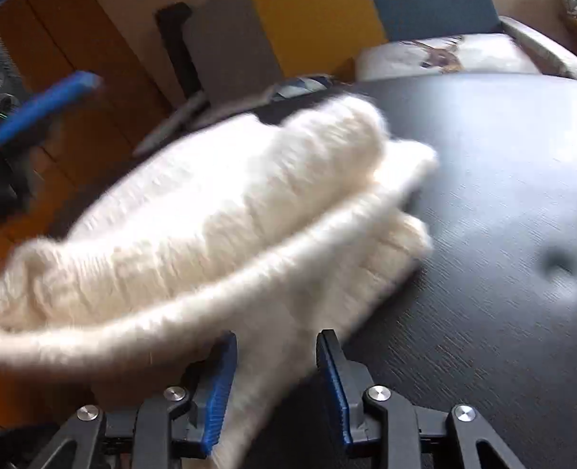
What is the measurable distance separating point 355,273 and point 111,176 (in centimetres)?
77.9

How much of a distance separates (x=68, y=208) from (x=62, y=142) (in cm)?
53.2

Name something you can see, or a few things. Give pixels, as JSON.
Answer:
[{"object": "cream knitted sweater", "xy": [206, 230]}, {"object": "wooden floor", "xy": [43, 44]}]

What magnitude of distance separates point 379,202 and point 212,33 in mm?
1208

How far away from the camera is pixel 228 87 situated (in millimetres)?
1104

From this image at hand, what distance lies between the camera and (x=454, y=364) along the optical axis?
0.104m

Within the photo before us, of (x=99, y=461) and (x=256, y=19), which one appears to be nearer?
(x=99, y=461)

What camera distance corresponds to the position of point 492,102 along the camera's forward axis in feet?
0.724

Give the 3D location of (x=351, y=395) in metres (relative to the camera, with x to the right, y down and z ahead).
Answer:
(0.017, 0.042, 0.069)

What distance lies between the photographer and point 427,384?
0.104m

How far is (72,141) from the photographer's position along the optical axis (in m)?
1.091

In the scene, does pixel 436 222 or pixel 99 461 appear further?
pixel 436 222

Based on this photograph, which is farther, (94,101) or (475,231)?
(94,101)

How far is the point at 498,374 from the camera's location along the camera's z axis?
0.091 m

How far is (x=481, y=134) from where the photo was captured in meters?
0.196

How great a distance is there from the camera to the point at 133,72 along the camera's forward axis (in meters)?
1.357

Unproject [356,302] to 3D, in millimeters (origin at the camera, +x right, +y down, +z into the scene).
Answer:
(33, 32, 136)

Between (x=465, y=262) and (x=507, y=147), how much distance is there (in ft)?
0.392
